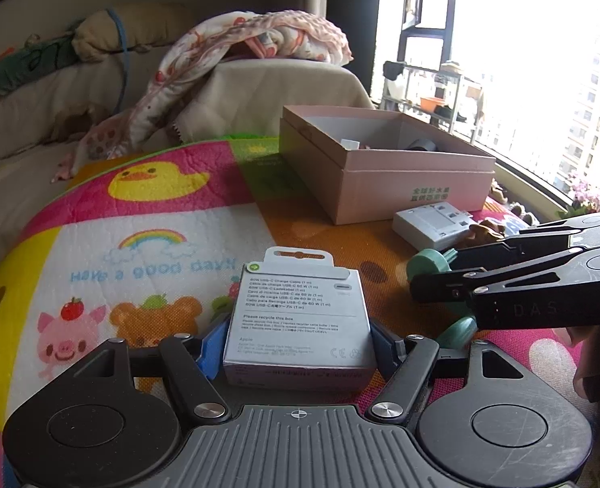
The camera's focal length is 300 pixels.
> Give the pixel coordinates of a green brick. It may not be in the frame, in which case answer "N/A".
N/A
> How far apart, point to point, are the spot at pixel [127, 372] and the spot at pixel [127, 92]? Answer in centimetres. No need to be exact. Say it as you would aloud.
one hundred six centimetres
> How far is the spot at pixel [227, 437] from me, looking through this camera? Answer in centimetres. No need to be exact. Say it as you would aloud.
five centimetres
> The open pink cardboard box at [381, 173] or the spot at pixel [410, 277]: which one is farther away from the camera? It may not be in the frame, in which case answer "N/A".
the open pink cardboard box at [381, 173]
